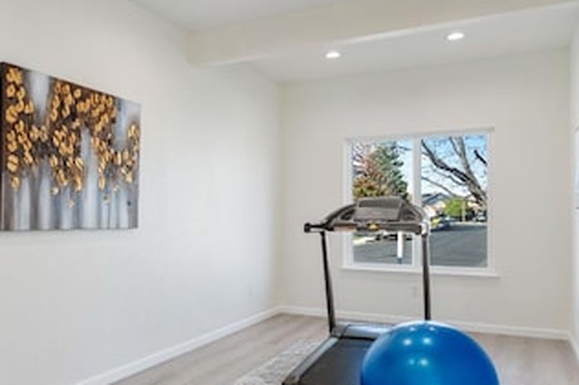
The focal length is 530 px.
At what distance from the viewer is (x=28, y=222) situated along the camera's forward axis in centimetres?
286

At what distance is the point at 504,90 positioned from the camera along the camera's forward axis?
5846 millimetres

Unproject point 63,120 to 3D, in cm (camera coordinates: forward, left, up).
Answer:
(313, 140, 45)

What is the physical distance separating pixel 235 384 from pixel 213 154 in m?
2.20

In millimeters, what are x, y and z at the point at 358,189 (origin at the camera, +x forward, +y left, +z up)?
(6487, -758, 21)

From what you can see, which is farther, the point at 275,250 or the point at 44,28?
the point at 275,250

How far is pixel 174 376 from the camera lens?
3797 millimetres

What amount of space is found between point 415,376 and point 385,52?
364 cm

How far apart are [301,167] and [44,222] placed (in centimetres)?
391

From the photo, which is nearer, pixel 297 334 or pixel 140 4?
pixel 140 4

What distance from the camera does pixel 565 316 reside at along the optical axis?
18.3 ft

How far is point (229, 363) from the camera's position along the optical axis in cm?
418

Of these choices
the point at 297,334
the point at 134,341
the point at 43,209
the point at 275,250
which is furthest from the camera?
the point at 275,250

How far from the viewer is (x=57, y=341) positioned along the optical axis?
3122mm

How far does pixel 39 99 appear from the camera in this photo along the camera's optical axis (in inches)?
117

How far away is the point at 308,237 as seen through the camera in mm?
6446

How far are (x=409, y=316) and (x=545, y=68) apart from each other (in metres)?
2.82

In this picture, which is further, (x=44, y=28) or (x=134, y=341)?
(x=134, y=341)

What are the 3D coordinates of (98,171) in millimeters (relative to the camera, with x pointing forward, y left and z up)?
(3417, 1291, 142)

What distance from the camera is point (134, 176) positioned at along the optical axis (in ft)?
12.5

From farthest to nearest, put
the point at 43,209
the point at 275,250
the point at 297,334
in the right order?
the point at 275,250
the point at 297,334
the point at 43,209

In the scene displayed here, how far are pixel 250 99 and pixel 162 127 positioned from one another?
1.74 metres

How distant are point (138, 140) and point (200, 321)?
182cm
